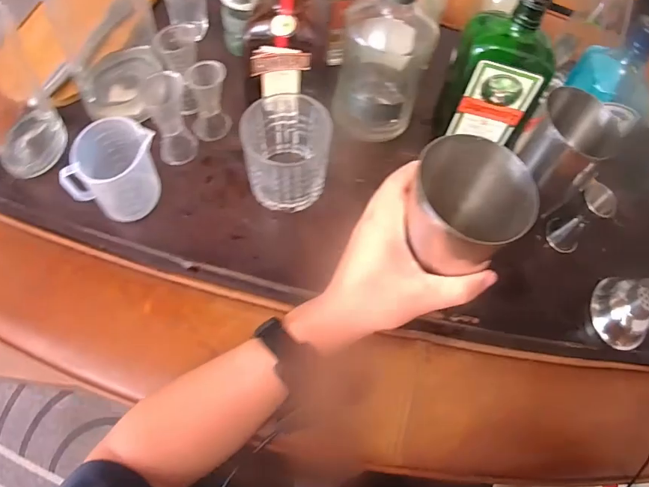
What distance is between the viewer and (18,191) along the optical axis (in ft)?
1.515

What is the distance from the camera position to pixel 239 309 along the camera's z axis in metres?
0.425

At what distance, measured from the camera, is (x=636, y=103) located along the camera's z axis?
38.7 centimetres

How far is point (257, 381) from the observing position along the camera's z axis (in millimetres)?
332

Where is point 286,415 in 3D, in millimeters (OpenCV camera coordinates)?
(-34, 151, 386)

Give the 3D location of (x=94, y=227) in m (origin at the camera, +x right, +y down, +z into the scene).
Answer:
(-0.250, -0.012, 0.459)

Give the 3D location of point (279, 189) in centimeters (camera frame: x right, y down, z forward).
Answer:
(-4.1, -4.9, 41.9)

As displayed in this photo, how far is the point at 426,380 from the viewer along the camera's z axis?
0.419 metres

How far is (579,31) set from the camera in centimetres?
47.5

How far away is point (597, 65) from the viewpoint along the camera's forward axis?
38.3 centimetres

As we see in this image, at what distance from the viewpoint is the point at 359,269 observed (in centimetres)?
33.7

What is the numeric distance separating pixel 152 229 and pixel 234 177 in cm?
10.4

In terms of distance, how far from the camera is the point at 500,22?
0.374 m
